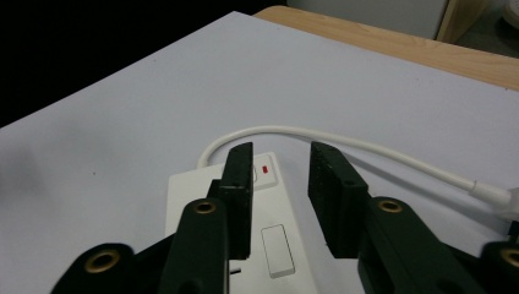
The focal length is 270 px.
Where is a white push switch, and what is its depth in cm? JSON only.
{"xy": [279, 261], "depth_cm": 14.8}
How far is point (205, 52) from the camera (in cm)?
38.9
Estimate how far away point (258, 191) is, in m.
0.181
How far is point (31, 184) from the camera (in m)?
0.258
